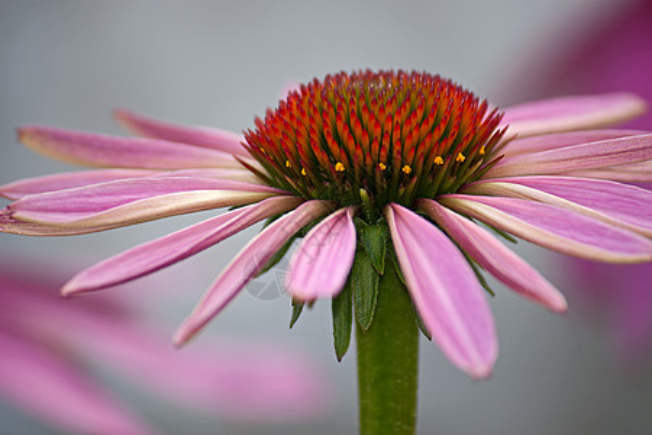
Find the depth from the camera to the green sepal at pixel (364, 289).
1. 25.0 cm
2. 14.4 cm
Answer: 2. 14.4 cm
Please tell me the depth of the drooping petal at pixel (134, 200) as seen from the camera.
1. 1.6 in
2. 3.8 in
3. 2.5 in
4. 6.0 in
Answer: 4. 6.0 in
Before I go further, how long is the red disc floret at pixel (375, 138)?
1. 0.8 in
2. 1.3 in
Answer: 2. 1.3 in
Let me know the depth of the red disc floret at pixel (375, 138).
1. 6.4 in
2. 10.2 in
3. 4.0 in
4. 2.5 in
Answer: 1. 6.4 in
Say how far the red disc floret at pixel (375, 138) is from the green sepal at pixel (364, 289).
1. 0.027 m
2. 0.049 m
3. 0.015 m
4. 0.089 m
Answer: 1. 0.027 m
